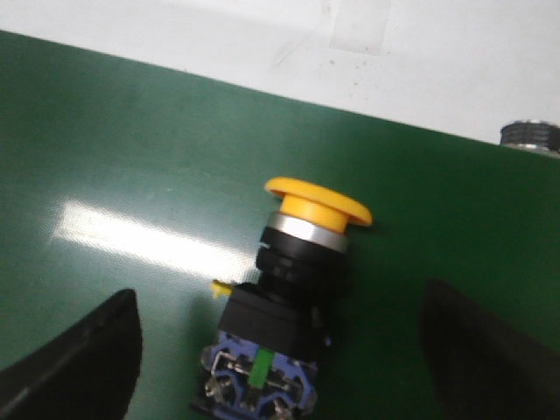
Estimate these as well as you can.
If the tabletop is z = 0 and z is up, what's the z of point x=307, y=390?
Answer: about 2.8 centimeters
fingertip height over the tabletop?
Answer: about 3.8 centimeters
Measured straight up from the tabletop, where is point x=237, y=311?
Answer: about 3.0 centimeters
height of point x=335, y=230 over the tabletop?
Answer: about 2.4 centimeters
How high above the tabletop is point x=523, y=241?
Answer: about 0.0 centimeters
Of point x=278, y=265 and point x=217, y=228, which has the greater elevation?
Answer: point x=278, y=265
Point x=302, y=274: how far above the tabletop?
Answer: about 2.9 centimeters
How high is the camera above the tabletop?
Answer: about 15.9 centimeters
